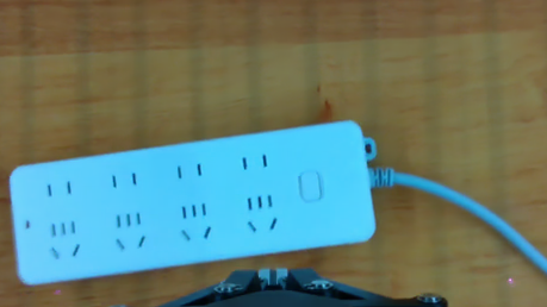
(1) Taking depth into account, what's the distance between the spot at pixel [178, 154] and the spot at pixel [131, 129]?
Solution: 52 mm.
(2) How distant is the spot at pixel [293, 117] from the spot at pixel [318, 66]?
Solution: 39 mm.
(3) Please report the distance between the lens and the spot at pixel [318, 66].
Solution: 363 mm.
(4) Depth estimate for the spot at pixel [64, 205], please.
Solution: 341 mm.
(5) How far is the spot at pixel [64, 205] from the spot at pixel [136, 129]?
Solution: 68 mm.
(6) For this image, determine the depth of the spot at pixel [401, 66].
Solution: 359 mm.
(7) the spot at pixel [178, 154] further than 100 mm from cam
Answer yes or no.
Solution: Yes.
